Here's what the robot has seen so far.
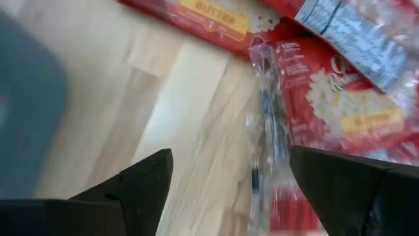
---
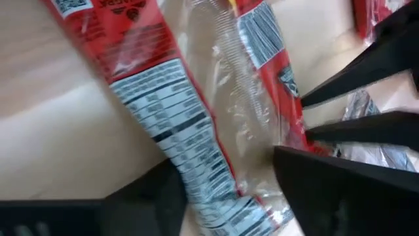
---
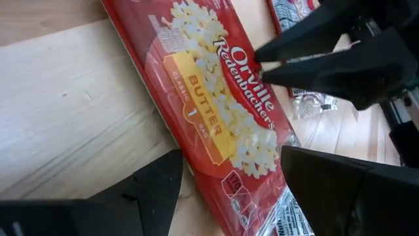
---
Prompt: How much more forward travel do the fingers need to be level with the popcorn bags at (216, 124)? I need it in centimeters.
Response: 1.2 centimeters

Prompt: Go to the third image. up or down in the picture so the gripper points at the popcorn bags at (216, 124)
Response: Up

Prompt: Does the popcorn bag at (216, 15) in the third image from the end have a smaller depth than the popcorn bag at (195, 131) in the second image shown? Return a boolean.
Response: False

